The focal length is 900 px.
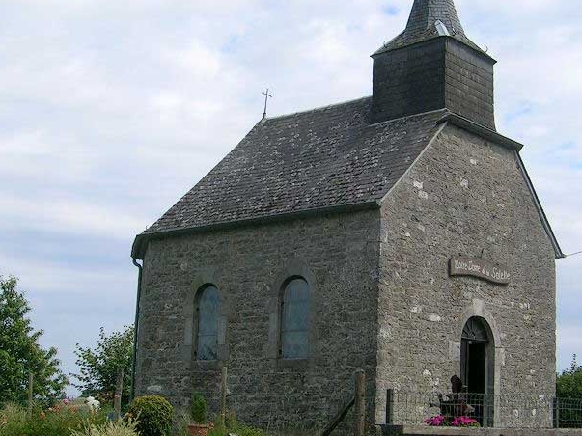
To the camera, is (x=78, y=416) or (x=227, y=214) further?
(x=227, y=214)

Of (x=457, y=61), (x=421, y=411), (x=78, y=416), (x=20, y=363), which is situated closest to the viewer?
(x=78, y=416)

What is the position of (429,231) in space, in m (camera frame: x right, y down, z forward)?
(2.92, 0.27, 18.97)

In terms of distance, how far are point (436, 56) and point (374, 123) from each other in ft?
7.09

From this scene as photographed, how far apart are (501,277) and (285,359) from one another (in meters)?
5.40

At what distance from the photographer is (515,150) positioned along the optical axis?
863 inches

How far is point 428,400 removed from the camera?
18.1 m

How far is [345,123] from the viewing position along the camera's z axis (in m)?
22.5

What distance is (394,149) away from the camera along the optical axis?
19782 millimetres

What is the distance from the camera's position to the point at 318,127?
2310cm

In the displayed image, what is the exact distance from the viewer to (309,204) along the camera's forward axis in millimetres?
19379

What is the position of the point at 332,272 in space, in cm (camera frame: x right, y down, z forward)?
(86, 112, 1857)

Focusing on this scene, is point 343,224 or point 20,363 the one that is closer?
point 343,224

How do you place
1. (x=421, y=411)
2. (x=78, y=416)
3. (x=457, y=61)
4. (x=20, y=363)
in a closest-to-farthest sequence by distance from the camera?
(x=78, y=416) < (x=421, y=411) < (x=457, y=61) < (x=20, y=363)

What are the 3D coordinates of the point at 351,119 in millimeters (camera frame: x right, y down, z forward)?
(1516, -2456, 22495)

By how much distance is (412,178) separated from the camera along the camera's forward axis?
1881 cm

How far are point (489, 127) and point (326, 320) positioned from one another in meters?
6.52

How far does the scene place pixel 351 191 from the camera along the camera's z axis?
18867mm

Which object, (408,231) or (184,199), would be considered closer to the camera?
(408,231)

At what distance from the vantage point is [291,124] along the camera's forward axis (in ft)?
79.3

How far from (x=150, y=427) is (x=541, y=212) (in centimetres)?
1116

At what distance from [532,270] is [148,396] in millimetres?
9673

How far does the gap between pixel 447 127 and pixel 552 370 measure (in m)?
6.66
